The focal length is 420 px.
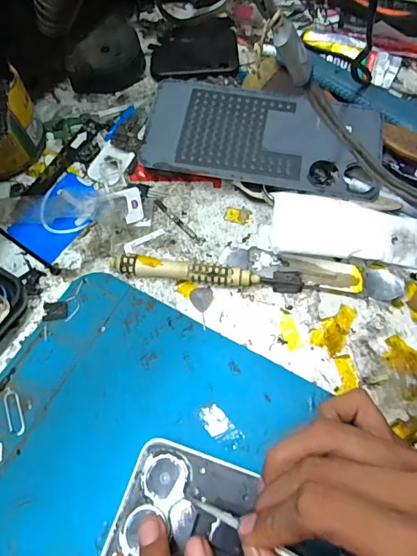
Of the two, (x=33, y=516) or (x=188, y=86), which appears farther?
(x=188, y=86)

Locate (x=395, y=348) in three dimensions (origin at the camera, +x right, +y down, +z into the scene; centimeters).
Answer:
(11.0, 4.1, 24.9)

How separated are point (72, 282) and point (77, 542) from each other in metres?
0.138

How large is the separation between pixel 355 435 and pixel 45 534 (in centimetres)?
15.7

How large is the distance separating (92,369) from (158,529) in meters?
0.089

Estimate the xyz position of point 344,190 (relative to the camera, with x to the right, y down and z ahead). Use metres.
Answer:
(0.090, -0.058, 0.274)

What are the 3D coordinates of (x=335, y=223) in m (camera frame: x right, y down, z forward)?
(0.081, -0.035, 0.264)

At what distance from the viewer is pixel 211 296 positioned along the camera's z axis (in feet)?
0.882

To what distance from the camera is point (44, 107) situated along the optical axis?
331 millimetres

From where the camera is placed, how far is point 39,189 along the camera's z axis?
0.302 metres

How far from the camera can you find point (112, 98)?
33.8 cm

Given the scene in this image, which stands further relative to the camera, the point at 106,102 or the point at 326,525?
the point at 106,102

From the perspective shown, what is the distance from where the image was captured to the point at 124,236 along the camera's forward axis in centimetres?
28.9

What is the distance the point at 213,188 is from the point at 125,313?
0.108 metres

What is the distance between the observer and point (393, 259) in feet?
0.868

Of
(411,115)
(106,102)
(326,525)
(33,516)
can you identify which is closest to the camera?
(326,525)

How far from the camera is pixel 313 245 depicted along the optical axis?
10.23 inches

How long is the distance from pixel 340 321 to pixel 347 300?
14 millimetres

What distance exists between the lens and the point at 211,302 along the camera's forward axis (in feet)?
0.874

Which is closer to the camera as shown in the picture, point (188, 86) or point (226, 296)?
point (226, 296)

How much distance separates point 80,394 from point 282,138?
0.676 ft

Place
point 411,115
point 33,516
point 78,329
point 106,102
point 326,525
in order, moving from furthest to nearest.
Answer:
point 106,102
point 411,115
point 78,329
point 33,516
point 326,525

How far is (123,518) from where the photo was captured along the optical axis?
0.710 ft
